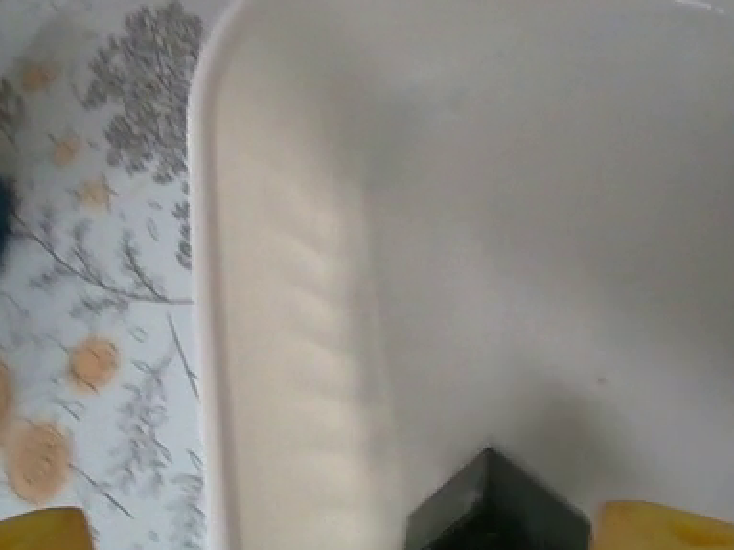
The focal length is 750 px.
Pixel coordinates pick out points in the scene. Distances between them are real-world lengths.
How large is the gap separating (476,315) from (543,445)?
1.59 inches

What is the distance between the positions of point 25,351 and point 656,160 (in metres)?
0.227

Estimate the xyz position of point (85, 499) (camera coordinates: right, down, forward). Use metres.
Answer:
(-0.095, 0.075, 0.249)

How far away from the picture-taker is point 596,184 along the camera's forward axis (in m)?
0.214

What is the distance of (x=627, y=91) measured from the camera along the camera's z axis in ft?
0.716

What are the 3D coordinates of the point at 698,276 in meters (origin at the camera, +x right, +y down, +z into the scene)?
(0.086, 0.000, 0.198)

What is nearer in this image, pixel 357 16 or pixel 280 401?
pixel 280 401

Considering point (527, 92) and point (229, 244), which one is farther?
point (527, 92)

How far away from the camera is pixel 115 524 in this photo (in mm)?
242

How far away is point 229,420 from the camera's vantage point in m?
0.167

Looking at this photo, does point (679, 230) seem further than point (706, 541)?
Yes

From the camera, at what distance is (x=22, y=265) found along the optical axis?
29.0 centimetres

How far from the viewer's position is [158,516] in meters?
0.237

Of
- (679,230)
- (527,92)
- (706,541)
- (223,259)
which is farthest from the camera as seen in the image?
(527,92)

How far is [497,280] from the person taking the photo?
218 mm

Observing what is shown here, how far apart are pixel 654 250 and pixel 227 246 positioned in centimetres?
11.3

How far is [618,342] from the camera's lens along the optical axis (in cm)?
20.1

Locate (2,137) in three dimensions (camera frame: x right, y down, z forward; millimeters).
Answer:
(-158, -60, 316)

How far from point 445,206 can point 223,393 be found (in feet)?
0.315

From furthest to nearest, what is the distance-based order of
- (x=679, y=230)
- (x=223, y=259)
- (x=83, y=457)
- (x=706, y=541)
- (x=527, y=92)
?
1. (x=83, y=457)
2. (x=527, y=92)
3. (x=679, y=230)
4. (x=223, y=259)
5. (x=706, y=541)

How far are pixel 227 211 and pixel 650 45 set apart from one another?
5.19 inches

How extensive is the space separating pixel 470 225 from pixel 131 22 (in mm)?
179

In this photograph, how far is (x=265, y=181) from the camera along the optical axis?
0.209 m
